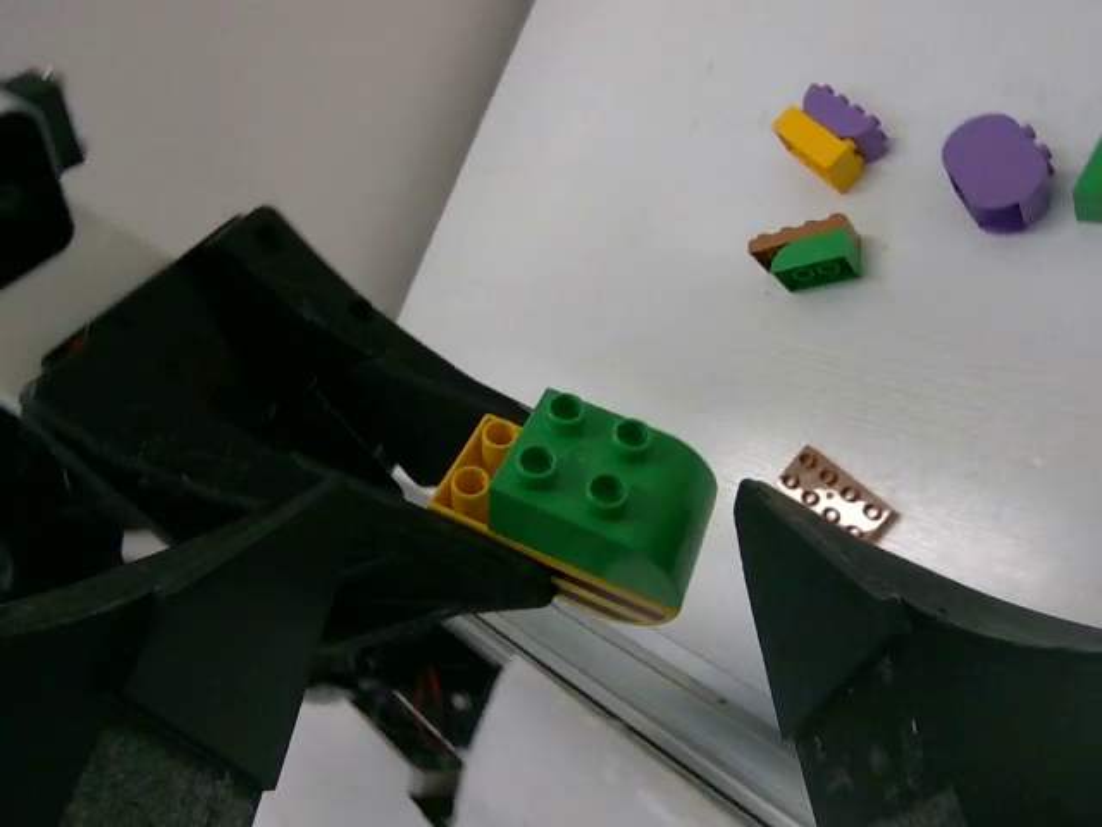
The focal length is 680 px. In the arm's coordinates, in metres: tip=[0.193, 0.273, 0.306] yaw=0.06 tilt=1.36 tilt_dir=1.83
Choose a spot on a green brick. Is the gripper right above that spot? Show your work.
Green brick: at (603, 491)
Spot straight below the gripper: (539, 495)
Offset right in the picture ~ 0.012 m
Offset up in the picture ~ -0.001 m
Picture right, in the arm's axes = (cos(yaw), sin(yaw)) = (cos(0.06), sin(0.06)) = (0.998, 0.060)
Picture up, in the arm's axes = (-sin(yaw), cos(yaw)) = (-0.060, 0.998)
Move = offset right * picture right + offset up * picture up = 0.012 * (0.998, 0.060) + (-0.001) * (-0.060, 0.998) = (0.012, 0.000) m
New position = tip + move = (0.193, 0.273) + (0.012, 0.000) = (0.205, 0.273) m
Length of the move = sqrt(0.012**2 + 0.000**2) = 0.012 m
Lined up (within 0.02 m)? 0.012 < 0.02, so yes
